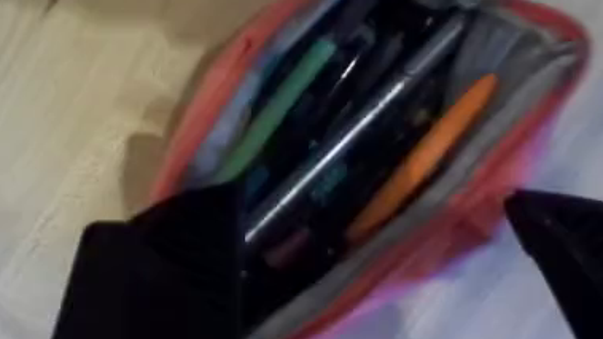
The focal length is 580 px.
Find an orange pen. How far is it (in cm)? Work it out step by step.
Location: (419, 164)
Edges: (354, 243), (493, 75)
Apparent size = sqrt((493 - 354)^2 + (243 - 75)^2) = 218 px
Actual size: about 8.0 cm
Distance from the camera = focal length * actual size / apparent size = 580 * 8.0 / 218 = 21.3 cm
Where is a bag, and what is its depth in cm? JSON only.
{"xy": [525, 43], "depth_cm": 20.4}
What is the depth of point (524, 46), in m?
0.205
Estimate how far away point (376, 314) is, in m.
0.286
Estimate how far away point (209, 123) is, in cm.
23.2
